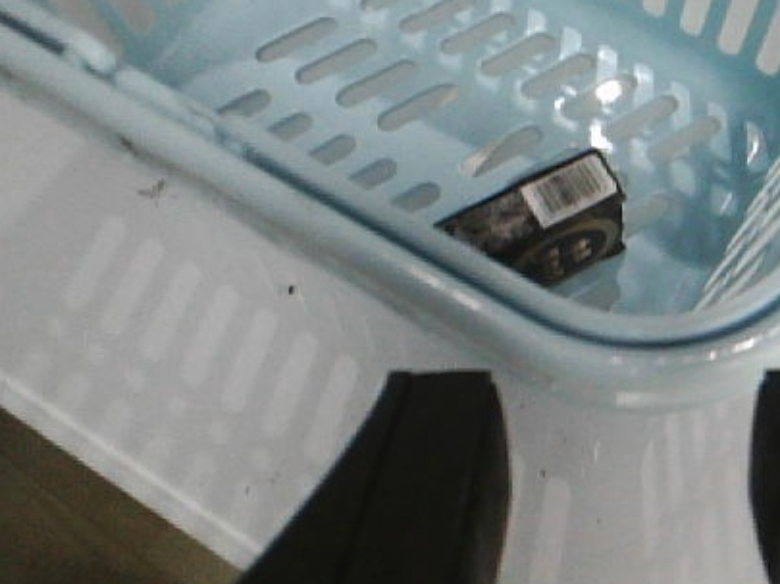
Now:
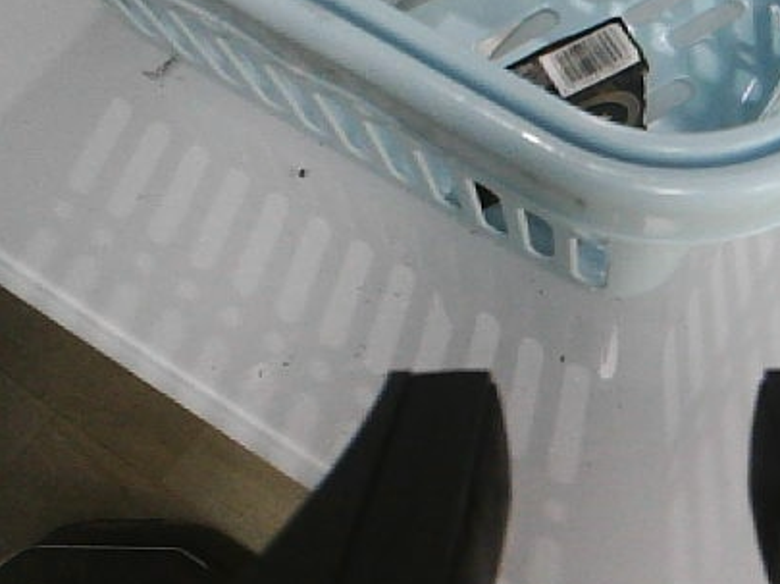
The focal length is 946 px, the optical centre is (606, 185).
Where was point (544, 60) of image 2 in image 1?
[525, 191]
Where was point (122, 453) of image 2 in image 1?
[106, 528]
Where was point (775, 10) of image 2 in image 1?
[749, 127]
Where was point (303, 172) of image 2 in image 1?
[292, 288]
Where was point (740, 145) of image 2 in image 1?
[699, 330]
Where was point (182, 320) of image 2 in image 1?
[171, 439]
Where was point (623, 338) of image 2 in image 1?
[601, 454]
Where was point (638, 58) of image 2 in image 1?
[615, 189]
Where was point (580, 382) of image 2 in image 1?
[561, 497]
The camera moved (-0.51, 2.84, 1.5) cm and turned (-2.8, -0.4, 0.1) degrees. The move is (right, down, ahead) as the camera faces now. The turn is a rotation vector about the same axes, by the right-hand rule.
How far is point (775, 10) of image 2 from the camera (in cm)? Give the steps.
In image 1: (749, 127)
Lens distortion: small
With the camera's turn undone = (749, 127) rotated by (2.8, 0.4, -0.1) degrees = (756, 80)
Disparity in y = 80 - 10 = 70 px
Pixels from centre = 80 - 185 = -105 px
Depth = (focal length * move down - pixels from centre * move ahead) / disparity = (946 * 2.84 - (-105) * 1.5) / 70 = (2686.64 - (-157.5)) / 70 = 2844.14 / 70 = 40.6 cm
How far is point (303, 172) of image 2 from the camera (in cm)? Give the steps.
In image 1: (292, 288)
Lens distortion: small
With the camera's turn undone = (292, 288) rotated by (2.8, 0.4, -0.1) degrees = (301, 242)
Disparity in y = 242 - 172 = 70 px
Pixels from centre = 242 - 185 = 57 px
Depth = (focal length * move down - pixels from centre * move ahead) / disparity = (946 * 2.84 - 57 * 1.5) / 70 = (2686.64 - 85.5) / 70 = 2601.14 / 70 = 37.2 cm
